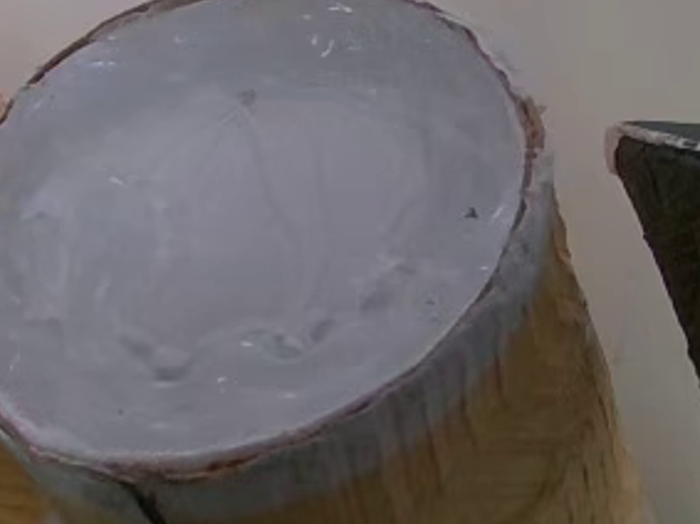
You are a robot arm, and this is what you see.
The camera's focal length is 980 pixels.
From where the picture was taken, the point at (x=112, y=490) is about 2.6 inches away.
The z-distance from the camera to the point at (x=40, y=97) is 3.4 inches.
The 3D distance between the point at (x=463, y=280) and the point at (x=340, y=411) comes to 0.5 inches.
Along the camera's viewing axis, the point at (x=278, y=50) is 3.5 inches out.
